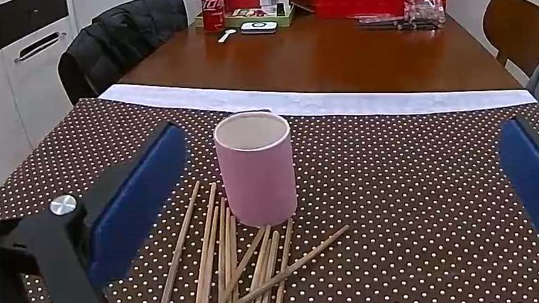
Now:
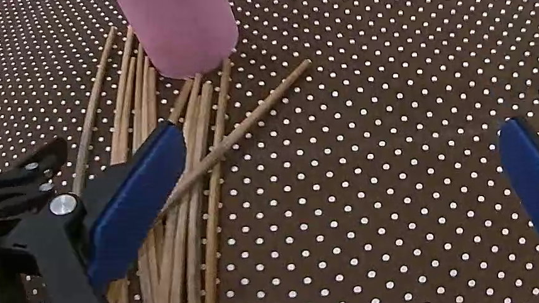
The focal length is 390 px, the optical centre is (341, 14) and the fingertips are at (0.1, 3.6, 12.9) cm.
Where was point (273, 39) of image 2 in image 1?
[323, 210]
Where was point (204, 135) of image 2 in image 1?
[273, 263]
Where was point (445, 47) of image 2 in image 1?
[449, 225]
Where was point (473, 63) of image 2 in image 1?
[469, 237]
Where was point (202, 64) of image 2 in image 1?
[273, 220]
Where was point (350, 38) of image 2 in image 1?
[376, 214]
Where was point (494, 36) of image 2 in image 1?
[485, 219]
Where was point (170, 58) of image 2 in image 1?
[251, 212]
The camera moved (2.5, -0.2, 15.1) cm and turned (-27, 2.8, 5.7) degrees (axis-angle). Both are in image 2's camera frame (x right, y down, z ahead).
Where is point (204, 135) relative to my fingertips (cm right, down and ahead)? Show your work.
Match in image 1: (273, 263)
Lens distortion: too large to triangulate
Depth by eye: about 23.8 cm
Right of the camera: about -9.1 cm
Down from the camera: about 8.0 cm
Offset = (right, down, depth) - fingertips = (-9.1, 8.0, 23.8) - (0.1, 3.6, 12.9) = (-9.2, 4.4, 10.9) cm
Is that point where the fingertips would close? no
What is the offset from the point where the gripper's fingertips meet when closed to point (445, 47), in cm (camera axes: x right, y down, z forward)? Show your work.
Match in image 1: (449, 225)
Lens distortion: too large to triangulate
Depth by eye: about 28.5 cm
Right of the camera: about 7.8 cm
Down from the camera: about 2.5 cm
Offset = (right, down, depth) - fingertips = (7.8, 2.5, 28.5) - (0.1, 3.6, 12.9) = (7.7, -1.1, 15.6) cm
Is that point where the fingertips would close? no
